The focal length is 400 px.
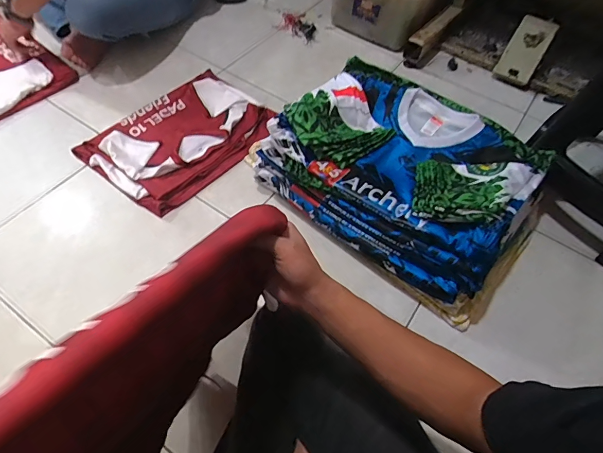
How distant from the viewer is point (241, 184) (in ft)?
3.011

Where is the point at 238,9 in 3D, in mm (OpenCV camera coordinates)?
(-207, -714, 1307)

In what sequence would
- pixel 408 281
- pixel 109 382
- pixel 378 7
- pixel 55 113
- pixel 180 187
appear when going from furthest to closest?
pixel 378 7, pixel 55 113, pixel 180 187, pixel 408 281, pixel 109 382

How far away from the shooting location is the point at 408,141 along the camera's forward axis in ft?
2.666

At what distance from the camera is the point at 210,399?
66.9 centimetres

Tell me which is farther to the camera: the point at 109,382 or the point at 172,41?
the point at 172,41

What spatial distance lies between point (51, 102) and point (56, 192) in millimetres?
290

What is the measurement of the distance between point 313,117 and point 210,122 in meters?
0.342

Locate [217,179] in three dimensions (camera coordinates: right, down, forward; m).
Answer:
(-0.193, -0.107, 0.916)

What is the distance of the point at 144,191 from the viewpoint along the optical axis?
872mm

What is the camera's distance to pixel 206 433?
64.4 cm

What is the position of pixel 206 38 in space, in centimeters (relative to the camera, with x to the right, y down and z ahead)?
(-29.2, -57.3, 121.4)

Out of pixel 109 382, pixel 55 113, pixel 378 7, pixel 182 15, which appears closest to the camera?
pixel 109 382

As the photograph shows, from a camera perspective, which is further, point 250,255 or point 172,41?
point 172,41

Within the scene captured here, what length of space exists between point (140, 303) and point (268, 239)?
205 millimetres

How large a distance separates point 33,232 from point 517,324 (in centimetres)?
101.5

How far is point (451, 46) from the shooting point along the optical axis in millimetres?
1147

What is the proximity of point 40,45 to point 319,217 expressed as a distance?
950 millimetres

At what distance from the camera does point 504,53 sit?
1.030m

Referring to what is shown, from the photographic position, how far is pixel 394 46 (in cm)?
115.3

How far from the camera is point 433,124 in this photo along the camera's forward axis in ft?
2.694

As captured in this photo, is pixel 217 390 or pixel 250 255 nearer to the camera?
pixel 250 255

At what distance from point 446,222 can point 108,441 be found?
0.582 metres
